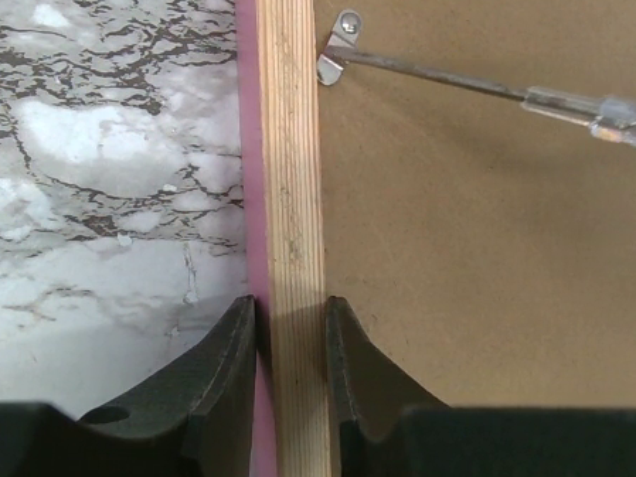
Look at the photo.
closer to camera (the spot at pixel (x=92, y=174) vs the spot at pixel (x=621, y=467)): spot at pixel (x=621, y=467)
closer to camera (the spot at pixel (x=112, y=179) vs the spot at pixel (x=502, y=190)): spot at pixel (x=112, y=179)
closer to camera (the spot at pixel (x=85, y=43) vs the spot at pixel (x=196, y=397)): spot at pixel (x=196, y=397)
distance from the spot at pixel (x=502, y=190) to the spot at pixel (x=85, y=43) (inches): 5.0
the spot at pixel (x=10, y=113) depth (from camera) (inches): 5.2
